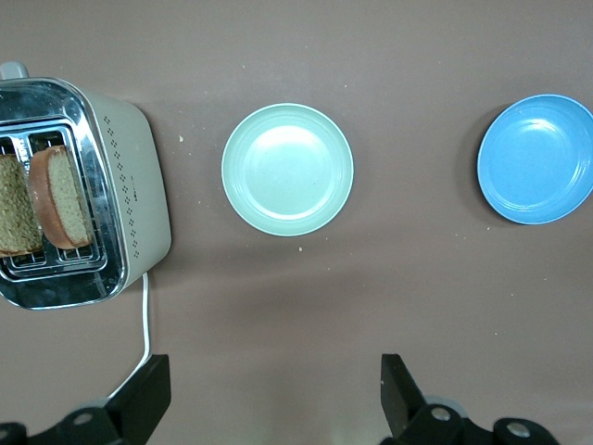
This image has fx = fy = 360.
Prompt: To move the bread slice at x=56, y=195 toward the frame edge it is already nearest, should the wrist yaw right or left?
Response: right

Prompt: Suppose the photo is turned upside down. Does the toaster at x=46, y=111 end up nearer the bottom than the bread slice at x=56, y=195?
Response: yes

